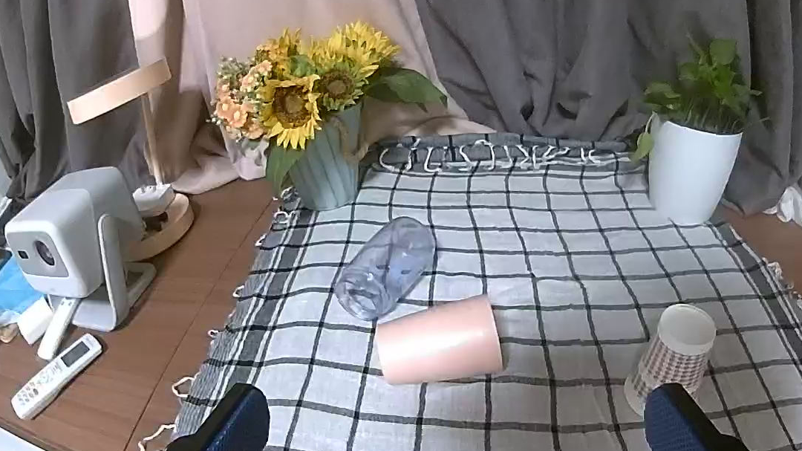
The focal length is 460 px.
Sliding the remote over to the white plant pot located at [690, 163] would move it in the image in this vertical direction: up.
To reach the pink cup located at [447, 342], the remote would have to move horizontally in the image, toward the right.
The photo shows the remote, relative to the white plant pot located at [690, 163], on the left.
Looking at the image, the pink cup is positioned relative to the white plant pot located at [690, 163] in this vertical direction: down.
